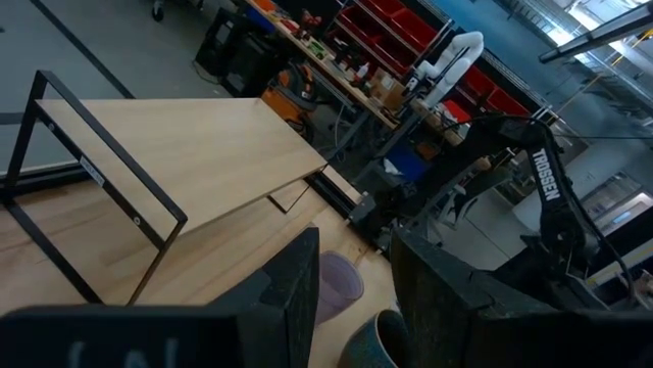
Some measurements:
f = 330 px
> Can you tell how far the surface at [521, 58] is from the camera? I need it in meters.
4.316
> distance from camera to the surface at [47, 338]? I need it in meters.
0.034
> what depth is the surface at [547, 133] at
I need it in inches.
22.0
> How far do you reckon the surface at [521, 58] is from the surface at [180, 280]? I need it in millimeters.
5085
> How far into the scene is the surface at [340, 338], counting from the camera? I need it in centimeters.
54.7
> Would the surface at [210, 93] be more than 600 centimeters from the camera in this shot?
no
